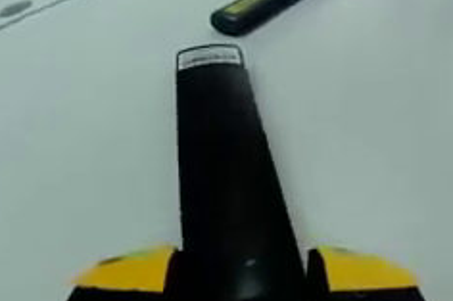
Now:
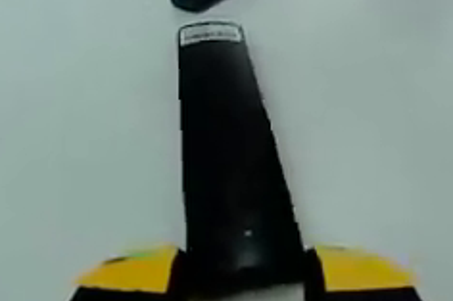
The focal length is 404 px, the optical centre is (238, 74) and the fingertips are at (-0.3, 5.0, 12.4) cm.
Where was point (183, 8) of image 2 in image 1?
[222, 31]
